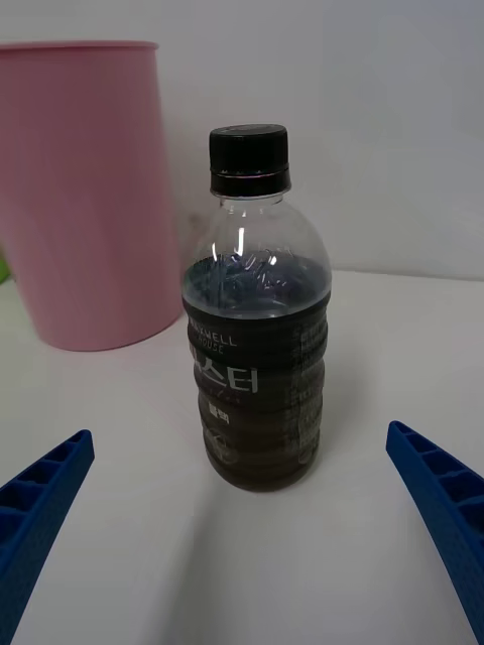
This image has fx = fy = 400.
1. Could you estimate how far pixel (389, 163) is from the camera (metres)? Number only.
0.390
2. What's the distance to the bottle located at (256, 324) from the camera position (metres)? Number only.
0.158
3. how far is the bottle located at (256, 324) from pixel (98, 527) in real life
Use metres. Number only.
0.144
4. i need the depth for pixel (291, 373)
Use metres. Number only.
0.175
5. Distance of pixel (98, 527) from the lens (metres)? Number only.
0.208
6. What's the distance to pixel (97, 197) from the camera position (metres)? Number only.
0.278
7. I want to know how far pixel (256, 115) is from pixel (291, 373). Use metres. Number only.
0.315
